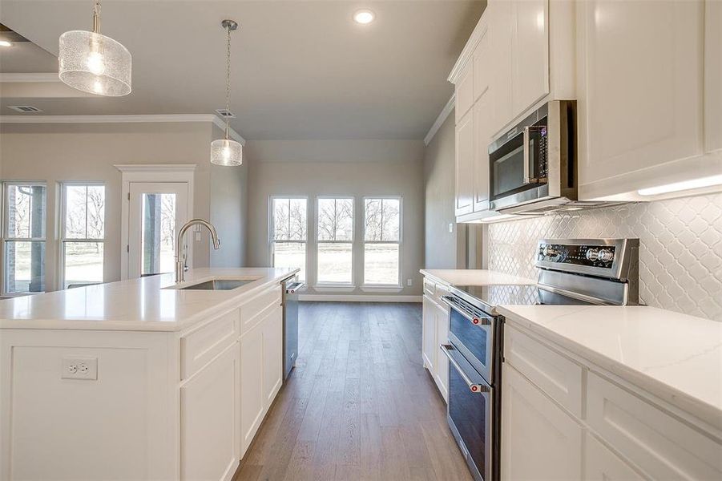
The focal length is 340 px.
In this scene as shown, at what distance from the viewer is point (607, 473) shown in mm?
802

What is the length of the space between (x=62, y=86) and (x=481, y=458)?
5541 mm

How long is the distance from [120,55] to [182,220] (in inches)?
142

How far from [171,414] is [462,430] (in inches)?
55.8

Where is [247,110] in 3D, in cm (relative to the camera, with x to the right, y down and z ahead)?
(-153, -175, 455)

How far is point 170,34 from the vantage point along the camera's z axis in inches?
113

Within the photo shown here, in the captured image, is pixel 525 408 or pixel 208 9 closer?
pixel 525 408

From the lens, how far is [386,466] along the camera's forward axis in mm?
1763

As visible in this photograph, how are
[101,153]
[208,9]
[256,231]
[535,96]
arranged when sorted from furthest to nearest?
[256,231]
[101,153]
[208,9]
[535,96]

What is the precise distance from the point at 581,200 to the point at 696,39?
23.6 inches

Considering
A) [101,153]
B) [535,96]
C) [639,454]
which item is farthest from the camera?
[101,153]

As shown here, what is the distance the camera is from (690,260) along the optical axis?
1.18m

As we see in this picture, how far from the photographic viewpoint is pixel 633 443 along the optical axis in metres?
0.73

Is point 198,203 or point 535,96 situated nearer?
point 535,96

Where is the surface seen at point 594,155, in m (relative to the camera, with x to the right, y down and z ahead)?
(0.85, -0.31, 1.22)

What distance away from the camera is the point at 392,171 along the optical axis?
635 cm

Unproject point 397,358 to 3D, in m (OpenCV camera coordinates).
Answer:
(0.36, 1.16, 3.33)

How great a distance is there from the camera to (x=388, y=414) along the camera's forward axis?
89.5 inches

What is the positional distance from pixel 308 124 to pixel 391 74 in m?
1.93

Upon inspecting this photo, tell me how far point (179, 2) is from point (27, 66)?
252cm

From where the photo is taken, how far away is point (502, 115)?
6.12ft

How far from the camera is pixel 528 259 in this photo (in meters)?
2.27
